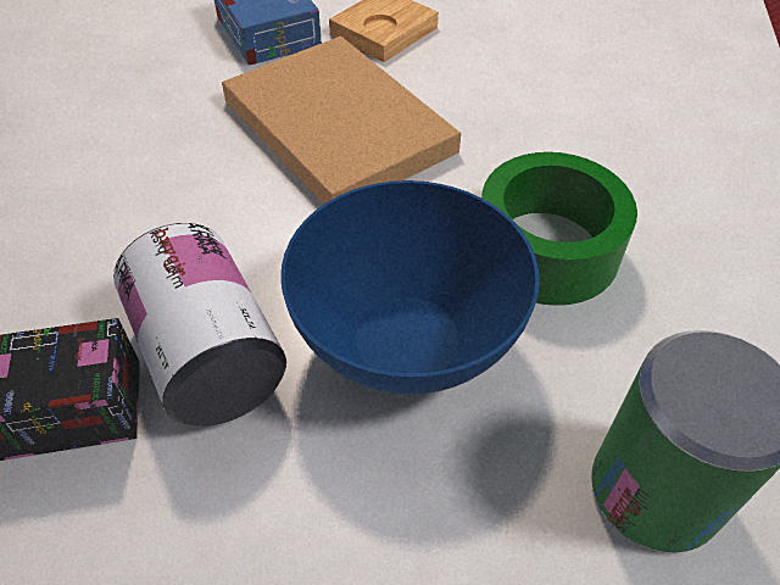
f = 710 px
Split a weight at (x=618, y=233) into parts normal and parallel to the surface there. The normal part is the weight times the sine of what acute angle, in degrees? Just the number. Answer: 90
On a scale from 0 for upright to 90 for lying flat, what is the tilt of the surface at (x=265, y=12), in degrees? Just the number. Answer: 90
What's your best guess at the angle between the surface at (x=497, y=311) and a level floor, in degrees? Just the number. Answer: 55
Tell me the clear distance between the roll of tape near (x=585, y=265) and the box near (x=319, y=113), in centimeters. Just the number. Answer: 6.9
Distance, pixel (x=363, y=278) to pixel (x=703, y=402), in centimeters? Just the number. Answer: 23.8
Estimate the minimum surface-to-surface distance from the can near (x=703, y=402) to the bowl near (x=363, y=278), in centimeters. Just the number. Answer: 6.4
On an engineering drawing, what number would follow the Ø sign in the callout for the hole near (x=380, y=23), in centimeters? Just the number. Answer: 3.3
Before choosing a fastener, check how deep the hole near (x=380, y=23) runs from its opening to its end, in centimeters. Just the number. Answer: 0.5
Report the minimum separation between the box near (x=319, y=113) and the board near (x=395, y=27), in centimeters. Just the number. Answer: 1.9
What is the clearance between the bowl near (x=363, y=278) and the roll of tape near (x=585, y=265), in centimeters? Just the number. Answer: 0.9
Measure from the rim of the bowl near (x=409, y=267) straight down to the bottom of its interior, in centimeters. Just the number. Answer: 7.1
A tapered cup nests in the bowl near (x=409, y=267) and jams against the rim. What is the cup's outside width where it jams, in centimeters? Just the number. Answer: 14.7
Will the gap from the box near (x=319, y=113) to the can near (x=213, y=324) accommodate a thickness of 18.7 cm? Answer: no
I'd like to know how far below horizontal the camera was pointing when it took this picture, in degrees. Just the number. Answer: 51
